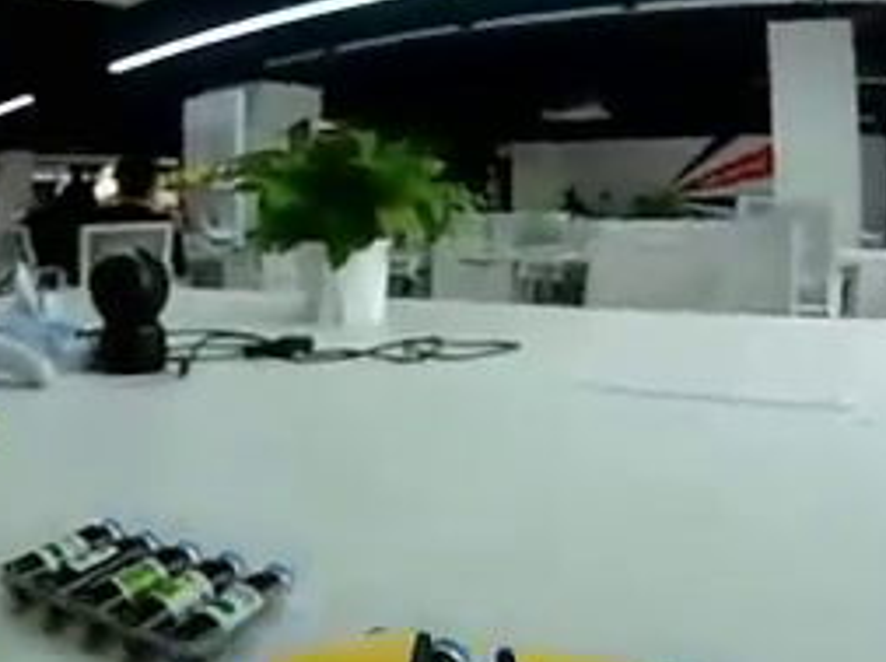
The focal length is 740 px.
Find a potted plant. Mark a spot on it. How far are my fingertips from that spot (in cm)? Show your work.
Where the fingertips would meet: at (555, 584), depth ≈ 12.8 cm
Potted plant: at (337, 190), depth ≈ 107.1 cm
Forward = object depth - fingertip depth = 107.1 - 12.8 = 94.3 cm
Right of the fingertips ≈ -24.2 cm
Down from the fingertips ≈ -19.1 cm
Distance = sqrt(forward^2 + right^2 + down^2) = sqrt(94.3^2 + (-24.2)^2 + (-19.1)^2) = 99.2 cm
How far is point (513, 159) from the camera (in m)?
5.650
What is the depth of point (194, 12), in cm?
489.6
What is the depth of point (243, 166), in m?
1.146
